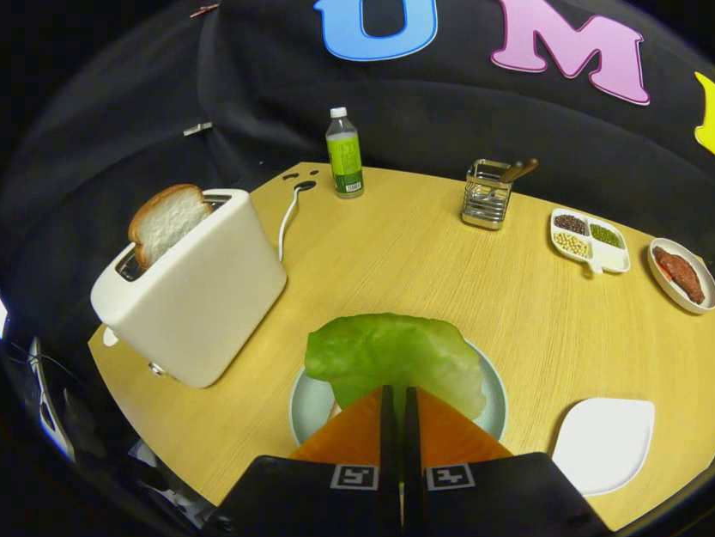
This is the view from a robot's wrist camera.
In this picture, how far from the camera is the green bottle at (345, 163)?
(A) 0.523 m
(B) 1.029 m
Answer: A
Is the light round plate at (309, 401) nearer the camera than the pale green lettuce leaf at (396, 356), or is it the reverse?
(A) the light round plate
(B) the pale green lettuce leaf
Answer: B
camera to pixel (216, 436) distance pls
(A) 0.132 m
(B) 0.228 m
Answer: B
please estimate depth for the round wooden table at (447, 259)
(A) 0.108 m
(B) 0.166 m
(C) 0.396 m
(D) 0.256 m
Answer: C
